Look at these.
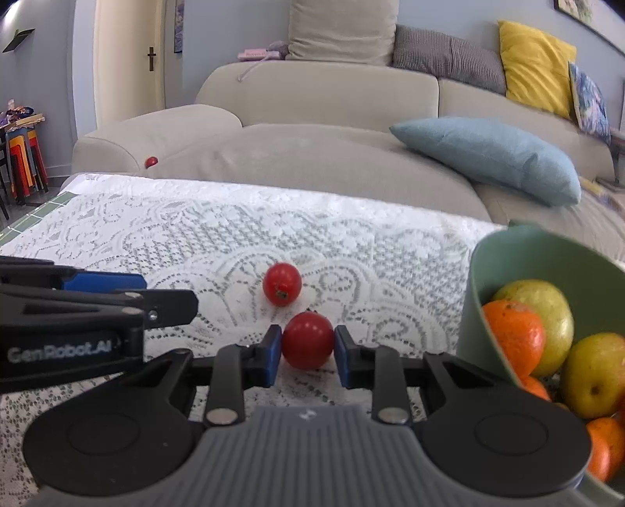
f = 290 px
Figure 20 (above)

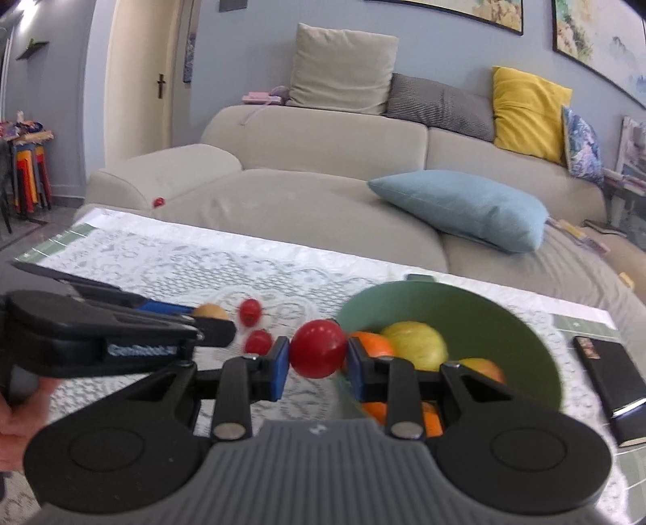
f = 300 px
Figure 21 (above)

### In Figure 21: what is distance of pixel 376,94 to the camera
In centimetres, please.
The depth is 111.4 centimeters.

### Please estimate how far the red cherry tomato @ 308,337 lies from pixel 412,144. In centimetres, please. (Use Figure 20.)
About 59.7 centimeters, straight-line.

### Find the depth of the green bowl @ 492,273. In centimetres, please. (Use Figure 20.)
Around 14.9 centimeters.

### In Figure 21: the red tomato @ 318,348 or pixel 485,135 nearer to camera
That would be the red tomato @ 318,348.

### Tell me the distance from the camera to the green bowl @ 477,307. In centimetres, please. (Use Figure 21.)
27.1 centimeters, roughly.

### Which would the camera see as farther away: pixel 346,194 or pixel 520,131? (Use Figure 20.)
Looks like pixel 520,131.

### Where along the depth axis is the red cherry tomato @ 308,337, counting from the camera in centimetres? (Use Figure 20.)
Looks like 13.1 centimeters.

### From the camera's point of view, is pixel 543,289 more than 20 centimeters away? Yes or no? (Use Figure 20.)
no

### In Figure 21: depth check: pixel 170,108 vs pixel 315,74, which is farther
My answer is pixel 170,108.

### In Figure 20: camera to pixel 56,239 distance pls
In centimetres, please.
Roughly 27.8 centimeters from the viewpoint.

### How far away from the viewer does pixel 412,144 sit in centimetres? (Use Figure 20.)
I'd estimate 59.1 centimeters.

